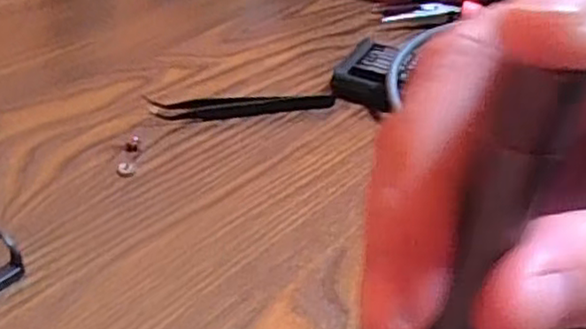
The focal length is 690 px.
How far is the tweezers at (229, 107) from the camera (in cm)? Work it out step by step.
Edge pixels: (151, 110), (332, 106)
Physical size parallel to the image plane: about 10.9 cm
Size in the image = sqrt((332 - 151)^2 + (110 - 106)^2) = 181 px
Distance from the camera = focal length * physical size / size in the image = 690 * 10.9 / 181 = 41.6 cm
